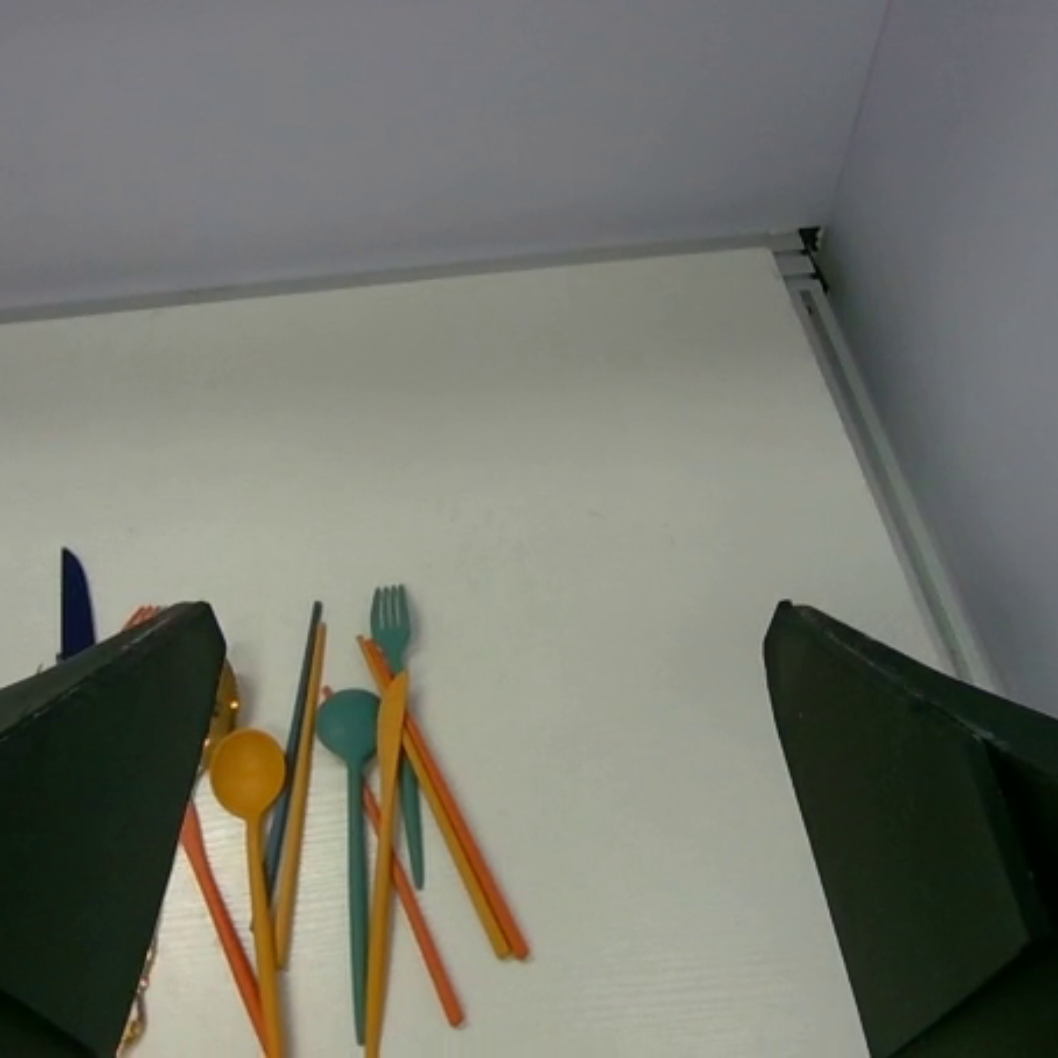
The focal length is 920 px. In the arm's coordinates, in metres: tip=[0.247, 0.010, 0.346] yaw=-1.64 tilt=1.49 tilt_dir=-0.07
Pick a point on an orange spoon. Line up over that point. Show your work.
Orange spoon: at (250, 791)
Spot straight below the gripper: (532, 976)
Gap right in the picture ≈ -0.145 m
Gap up in the picture ≈ 0.087 m
Picture right, in the arm's axes = (cos(yaw), sin(yaw)) = (cos(-1.64), sin(-1.64)) = (-0.069, -0.998)
Picture up, in the arm's axes = (-sin(yaw), cos(yaw)) = (0.998, -0.069)
Move = gap right × picture right + gap up × picture up = -0.145 × (-0.069, -0.998) + 0.087 × (0.998, -0.069) = (0.097, 0.139) m
New position = tip + move = (0.247, 0.010) + (0.097, 0.139) = (0.344, 0.149) m
Distance to move = √(0.097² + 0.139²) = 0.169 m
Lined up before moving (within 0.02 m)? 0.169 ≥ 0.02, so no
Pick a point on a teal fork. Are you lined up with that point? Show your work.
Teal fork: at (392, 651)
Spot straight below the gripper: (532, 976)
Gap right in the picture ≈ -0.076 m
Gap up in the picture ≈ 0.167 m
Picture right, in the arm's axes = (cos(yaw), sin(yaw)) = (cos(-1.64), sin(-1.64)) = (-0.069, -0.998)
Picture up, in the arm's axes = (-sin(yaw), cos(yaw)) = (0.998, -0.069)
Move = gap right × picture right + gap up × picture up = -0.076 × (-0.069, -0.998) + 0.167 × (0.998, -0.069) = (0.172, 0.064) m
New position = tip + move = (0.247, 0.010) + (0.172, 0.064) = (0.419, 0.074) m
Distance to move = √(0.172² + 0.064²) = 0.184 m
Lined up (within 0.02 m)? 0.184 ≥ 0.02, so no
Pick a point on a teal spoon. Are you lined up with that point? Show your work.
Teal spoon: at (355, 760)
Spot straight below the gripper: (532, 976)
Gap right in the picture ≈ -0.091 m
Gap up in the picture ≈ 0.102 m
Picture right, in the arm's axes = (cos(yaw), sin(yaw)) = (cos(-1.64), sin(-1.64)) = (-0.069, -0.998)
Picture up, in the arm's axes = (-sin(yaw), cos(yaw)) = (0.998, -0.069)
Move = gap right × picture right + gap up × picture up = -0.091 × (-0.069, -0.998) + 0.102 × (0.998, -0.069) = (0.108, 0.084) m
New position = tip + move = (0.247, 0.010) + (0.108, 0.084) = (0.355, 0.094) m
Distance to move = √(0.108² + 0.084²) = 0.137 m
Lined up (within 0.02 m)? 0.137 ≥ 0.02, so no
